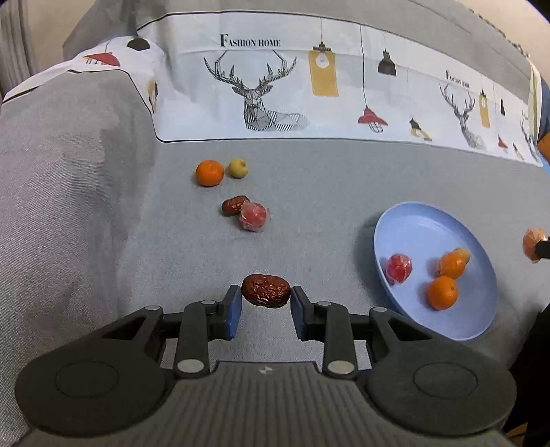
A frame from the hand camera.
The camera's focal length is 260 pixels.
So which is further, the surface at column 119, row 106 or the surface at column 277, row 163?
The surface at column 277, row 163 sits farther back.
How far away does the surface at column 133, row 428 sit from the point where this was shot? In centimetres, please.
About 3.5 centimeters from the camera.
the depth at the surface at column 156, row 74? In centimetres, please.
The depth is 36.3 centimeters.
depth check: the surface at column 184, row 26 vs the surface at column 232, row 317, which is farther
The surface at column 184, row 26 sits farther back.
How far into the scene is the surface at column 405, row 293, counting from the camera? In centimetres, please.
Somewhere near 24.9 centimeters.
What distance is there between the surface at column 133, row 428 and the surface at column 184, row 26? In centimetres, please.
Approximately 57.0 centimeters.
